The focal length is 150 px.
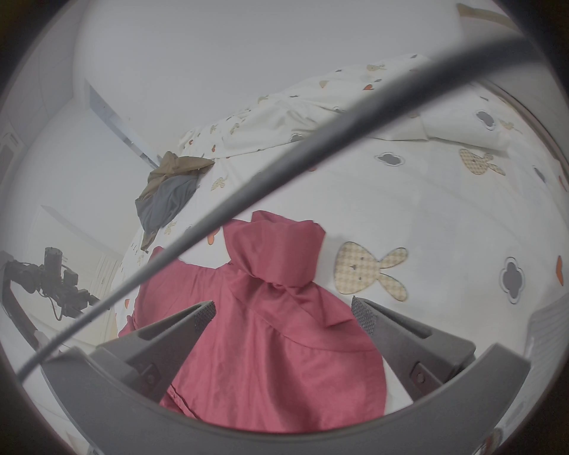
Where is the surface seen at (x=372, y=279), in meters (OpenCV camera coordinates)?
(0.091, 0.053, 0.141)

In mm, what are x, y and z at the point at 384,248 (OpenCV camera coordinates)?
(110, 23, 150)

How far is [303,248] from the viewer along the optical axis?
0.14 metres

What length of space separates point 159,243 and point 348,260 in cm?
61.4

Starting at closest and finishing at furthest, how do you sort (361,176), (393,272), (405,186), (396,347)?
(396,347) < (393,272) < (405,186) < (361,176)

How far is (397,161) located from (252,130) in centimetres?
43.7

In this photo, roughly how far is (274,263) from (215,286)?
5.37 inches

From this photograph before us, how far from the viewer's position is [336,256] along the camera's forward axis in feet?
0.57

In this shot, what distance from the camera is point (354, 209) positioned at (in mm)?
191

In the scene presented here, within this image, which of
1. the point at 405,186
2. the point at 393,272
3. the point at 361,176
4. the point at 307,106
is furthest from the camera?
the point at 307,106

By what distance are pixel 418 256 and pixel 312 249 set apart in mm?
115

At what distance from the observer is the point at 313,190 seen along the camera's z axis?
0.797ft

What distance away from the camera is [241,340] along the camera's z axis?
0.16 metres

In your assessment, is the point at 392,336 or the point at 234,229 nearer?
the point at 392,336

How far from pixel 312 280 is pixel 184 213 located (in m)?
0.51

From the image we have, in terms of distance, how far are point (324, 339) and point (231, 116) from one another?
95.1cm

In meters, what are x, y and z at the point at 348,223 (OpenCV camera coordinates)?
(0.081, -0.005, 0.187)

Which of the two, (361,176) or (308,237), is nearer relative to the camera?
(308,237)

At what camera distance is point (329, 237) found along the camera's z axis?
0.19 m

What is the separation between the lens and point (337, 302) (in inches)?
5.07

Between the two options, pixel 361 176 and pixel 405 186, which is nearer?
pixel 405 186

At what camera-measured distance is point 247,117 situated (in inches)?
18.92

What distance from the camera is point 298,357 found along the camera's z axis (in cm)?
12.3
